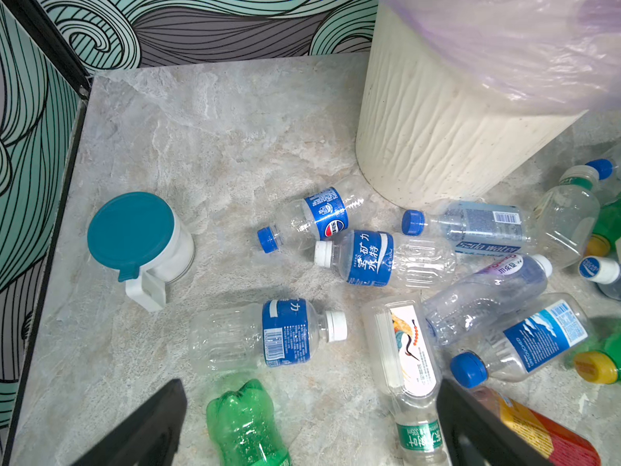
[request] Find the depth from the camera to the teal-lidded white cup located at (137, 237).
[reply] 27.5 centimetres or so.
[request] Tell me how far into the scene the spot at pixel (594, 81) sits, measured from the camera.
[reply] Maybe 17.6 centimetres.
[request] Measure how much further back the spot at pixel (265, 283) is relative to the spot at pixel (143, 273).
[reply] My estimate is 6.9 centimetres.
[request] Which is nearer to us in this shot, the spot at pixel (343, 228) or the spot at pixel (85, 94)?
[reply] Looks like the spot at pixel (343, 228).
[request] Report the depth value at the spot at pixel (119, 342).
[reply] Close to 30.5 centimetres.
